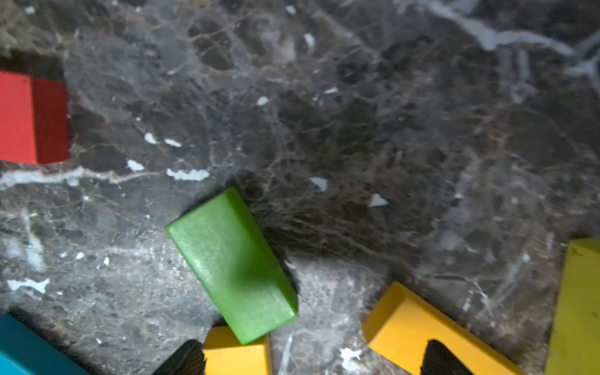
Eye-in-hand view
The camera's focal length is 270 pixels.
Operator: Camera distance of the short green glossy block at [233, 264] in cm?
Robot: 11.1
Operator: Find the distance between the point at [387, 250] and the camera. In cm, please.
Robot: 12.7
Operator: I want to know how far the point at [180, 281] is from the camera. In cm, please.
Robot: 12.9
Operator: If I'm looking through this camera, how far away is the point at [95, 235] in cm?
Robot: 12.5
